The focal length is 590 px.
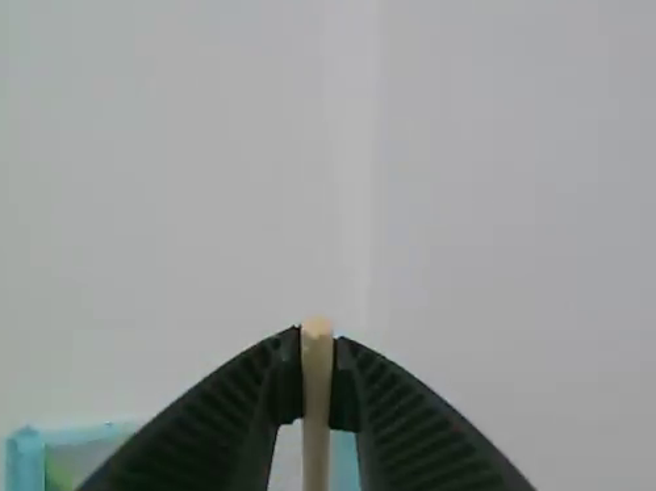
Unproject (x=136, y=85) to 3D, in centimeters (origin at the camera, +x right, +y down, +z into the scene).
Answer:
(-10.5, -8.8, 33.0)

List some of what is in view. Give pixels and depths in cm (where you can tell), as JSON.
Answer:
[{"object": "wooden chopstick", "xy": [316, 462]}, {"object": "plain wall", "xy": [517, 106], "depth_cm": 38.8}]

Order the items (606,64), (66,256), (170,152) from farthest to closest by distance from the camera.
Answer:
1. (606,64)
2. (170,152)
3. (66,256)

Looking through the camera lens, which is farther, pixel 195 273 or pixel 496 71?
pixel 496 71

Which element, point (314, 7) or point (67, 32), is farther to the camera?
point (314, 7)

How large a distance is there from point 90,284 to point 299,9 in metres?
0.220

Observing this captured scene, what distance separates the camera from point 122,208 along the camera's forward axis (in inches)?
12.77

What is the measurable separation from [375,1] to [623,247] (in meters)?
0.238

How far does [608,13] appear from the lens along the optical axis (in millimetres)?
375

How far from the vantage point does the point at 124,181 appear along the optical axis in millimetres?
326

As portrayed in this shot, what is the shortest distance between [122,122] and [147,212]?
5.0cm

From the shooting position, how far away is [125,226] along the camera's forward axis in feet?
1.061

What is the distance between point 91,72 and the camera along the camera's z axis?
0.317 metres

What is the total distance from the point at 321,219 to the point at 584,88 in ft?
0.631

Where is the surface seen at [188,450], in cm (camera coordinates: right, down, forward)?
(-2.0, 3.0, 9.0)

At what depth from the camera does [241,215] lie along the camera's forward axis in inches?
14.34

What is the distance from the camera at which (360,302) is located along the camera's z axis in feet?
1.328

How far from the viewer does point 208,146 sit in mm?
352
